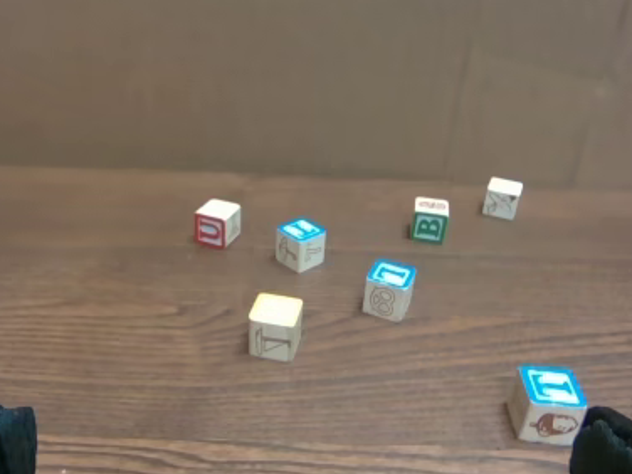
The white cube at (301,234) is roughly four centimetres across.
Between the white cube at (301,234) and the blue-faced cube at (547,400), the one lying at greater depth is the white cube.
